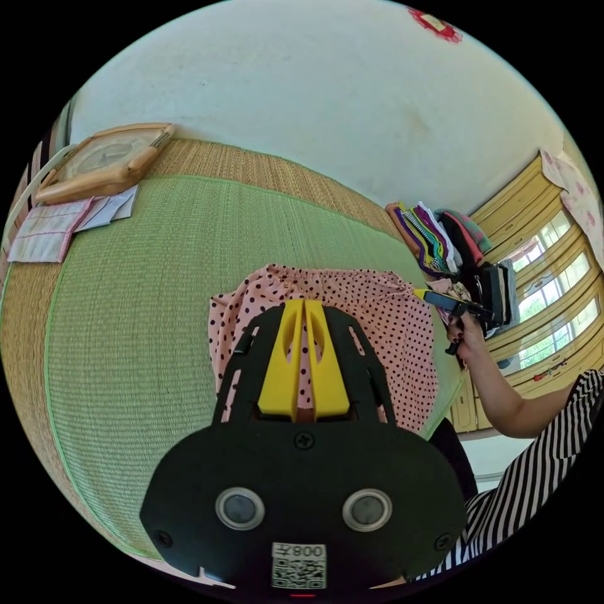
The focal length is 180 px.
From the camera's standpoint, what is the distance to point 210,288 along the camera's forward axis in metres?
0.325

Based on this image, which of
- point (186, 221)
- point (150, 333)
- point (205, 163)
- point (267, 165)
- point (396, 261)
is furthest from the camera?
point (396, 261)

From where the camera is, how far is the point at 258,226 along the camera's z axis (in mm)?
457

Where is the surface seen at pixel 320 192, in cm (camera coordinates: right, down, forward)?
(7.4, -55.1, 73.5)

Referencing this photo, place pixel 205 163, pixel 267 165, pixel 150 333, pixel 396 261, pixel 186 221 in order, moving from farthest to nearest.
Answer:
1. pixel 396 261
2. pixel 267 165
3. pixel 205 163
4. pixel 186 221
5. pixel 150 333

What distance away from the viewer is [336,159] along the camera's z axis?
781 millimetres

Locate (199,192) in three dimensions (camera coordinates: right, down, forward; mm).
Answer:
(-308, -341, 400)

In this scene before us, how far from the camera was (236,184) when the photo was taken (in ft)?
1.579

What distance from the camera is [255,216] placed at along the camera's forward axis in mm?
468

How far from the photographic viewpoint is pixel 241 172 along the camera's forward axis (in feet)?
1.721

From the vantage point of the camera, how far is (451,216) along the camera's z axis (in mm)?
1170

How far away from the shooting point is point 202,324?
0.957 ft

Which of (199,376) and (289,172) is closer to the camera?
(199,376)

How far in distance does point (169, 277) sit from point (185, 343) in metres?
0.138

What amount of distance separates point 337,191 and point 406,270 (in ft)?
1.879

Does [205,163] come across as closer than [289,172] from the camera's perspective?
Yes

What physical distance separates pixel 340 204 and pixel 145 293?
86.3cm

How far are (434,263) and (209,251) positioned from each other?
4.266 ft

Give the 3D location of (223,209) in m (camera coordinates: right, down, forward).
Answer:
(-0.225, -0.274, 0.419)

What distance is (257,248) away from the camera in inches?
16.72

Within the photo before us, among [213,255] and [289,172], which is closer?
[213,255]

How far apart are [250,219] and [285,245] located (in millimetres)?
129

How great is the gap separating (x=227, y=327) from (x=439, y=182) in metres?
1.754
